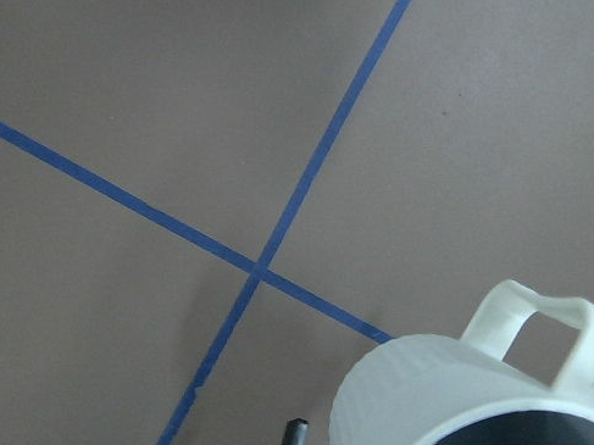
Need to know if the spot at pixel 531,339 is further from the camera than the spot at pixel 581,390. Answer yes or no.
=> yes
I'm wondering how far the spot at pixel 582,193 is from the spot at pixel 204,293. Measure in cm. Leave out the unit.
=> 33.2
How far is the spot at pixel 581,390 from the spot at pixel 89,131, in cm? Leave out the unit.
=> 37.4
